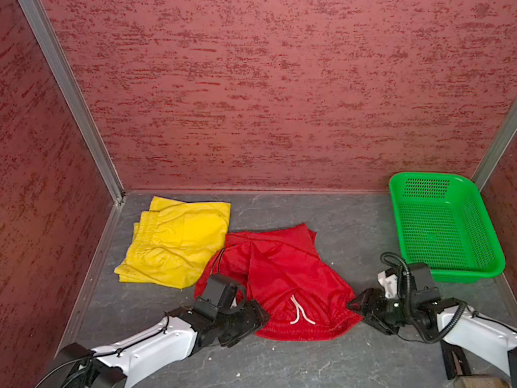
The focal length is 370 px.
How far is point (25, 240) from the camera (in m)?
0.820
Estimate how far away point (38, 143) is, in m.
0.865
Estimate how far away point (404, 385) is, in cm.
85.0
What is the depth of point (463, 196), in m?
1.175
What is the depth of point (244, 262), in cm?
97.3
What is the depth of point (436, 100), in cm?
100.8
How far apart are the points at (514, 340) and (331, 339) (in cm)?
45.4
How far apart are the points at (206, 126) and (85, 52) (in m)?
0.342
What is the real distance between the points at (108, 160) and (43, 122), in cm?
28.2
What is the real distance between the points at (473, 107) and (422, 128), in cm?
14.0
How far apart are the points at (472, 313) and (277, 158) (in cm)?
73.6
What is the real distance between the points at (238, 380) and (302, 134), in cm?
69.0
